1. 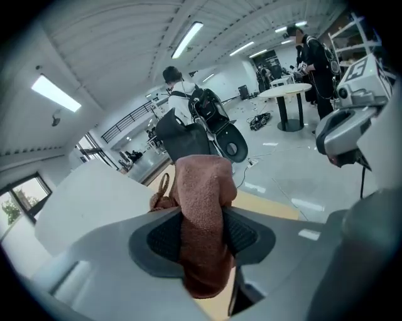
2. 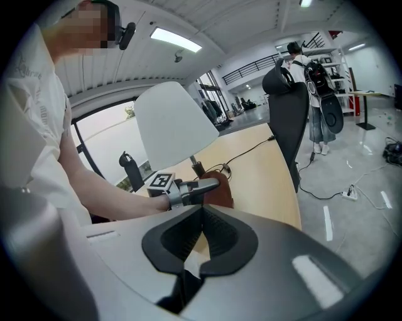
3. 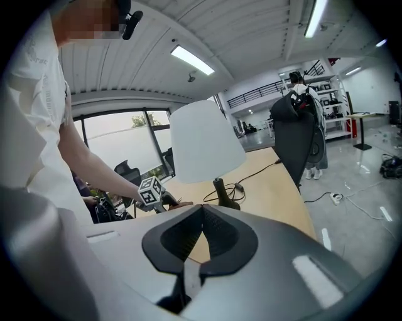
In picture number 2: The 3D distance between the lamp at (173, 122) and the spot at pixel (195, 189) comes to 15.7 cm.
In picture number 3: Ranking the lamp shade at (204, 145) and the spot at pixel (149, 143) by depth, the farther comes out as the spot at pixel (149, 143).
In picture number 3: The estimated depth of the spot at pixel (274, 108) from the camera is 52.3 cm.
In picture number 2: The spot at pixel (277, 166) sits 29.1 cm from the camera.
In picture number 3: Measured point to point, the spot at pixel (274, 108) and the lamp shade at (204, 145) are 68.9 cm apart.
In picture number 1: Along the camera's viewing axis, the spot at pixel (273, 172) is 106.7 cm out.
